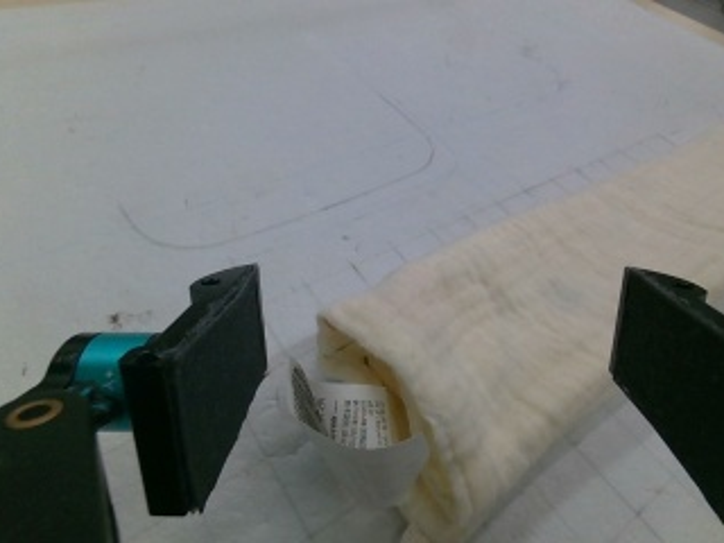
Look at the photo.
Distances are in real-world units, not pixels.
Straight-line distance, the point at 272,365 to the point at 281,195: 8.2 cm.
A straight line from the point at 259,243 to the point at 16,288 would be 7.9 cm long.
Behind the point at 16,288, at a greater camera distance, sits the point at 218,195, by 3.9 cm.
The image puts the point at 32,222 at a depth of 18.6 cm.
Measured from the camera, the farther of the point at 453,516 and the point at 281,195 is the point at 281,195.
